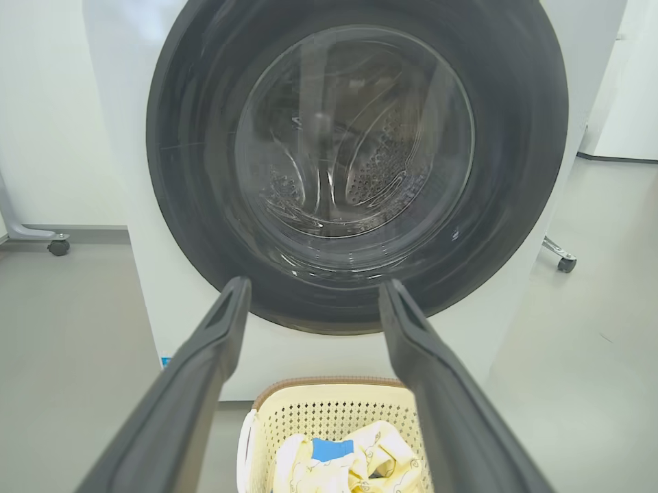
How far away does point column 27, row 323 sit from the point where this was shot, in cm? 74.9
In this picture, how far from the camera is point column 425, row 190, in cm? 46.9
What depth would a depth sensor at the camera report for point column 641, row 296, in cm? 104.4
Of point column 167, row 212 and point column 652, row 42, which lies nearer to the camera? point column 167, row 212
